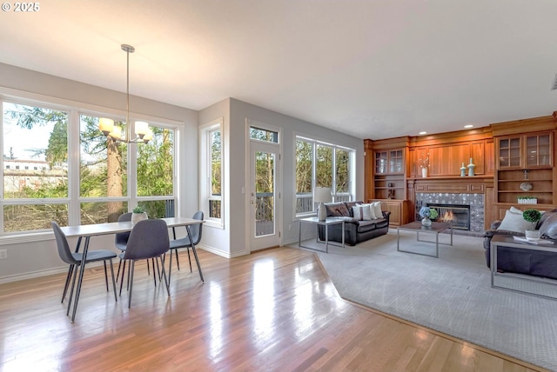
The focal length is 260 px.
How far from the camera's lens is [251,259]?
170 inches

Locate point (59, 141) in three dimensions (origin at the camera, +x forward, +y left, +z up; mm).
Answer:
(3732, 3158, 647)

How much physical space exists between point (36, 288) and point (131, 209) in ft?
5.23

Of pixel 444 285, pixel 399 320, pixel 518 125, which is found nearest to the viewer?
pixel 399 320

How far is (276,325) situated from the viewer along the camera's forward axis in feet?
7.47

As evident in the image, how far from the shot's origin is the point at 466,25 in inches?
95.4

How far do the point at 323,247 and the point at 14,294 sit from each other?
4430 millimetres

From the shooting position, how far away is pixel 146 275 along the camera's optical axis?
3547 mm

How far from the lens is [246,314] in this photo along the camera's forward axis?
2475mm

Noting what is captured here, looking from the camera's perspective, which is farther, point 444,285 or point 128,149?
point 128,149

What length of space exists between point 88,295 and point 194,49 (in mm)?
2975

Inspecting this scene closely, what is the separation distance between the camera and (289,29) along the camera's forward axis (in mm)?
2477

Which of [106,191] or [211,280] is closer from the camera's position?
[211,280]

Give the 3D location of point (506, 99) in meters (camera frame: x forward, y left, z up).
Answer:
(4.48, -3.94, 1.50)

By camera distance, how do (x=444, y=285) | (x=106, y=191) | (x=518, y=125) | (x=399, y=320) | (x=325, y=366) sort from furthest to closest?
(x=518, y=125)
(x=106, y=191)
(x=444, y=285)
(x=399, y=320)
(x=325, y=366)

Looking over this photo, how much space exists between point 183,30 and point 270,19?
871mm

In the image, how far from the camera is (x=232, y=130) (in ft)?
14.7

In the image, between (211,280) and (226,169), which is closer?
(211,280)

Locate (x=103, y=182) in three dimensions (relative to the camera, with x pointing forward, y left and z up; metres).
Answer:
(4.12, 2.79, 0.06)

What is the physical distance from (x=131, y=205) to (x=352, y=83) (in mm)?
4053

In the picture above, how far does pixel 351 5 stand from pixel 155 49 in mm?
2097

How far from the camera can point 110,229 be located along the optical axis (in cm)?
279

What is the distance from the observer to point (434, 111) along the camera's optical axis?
5180 millimetres
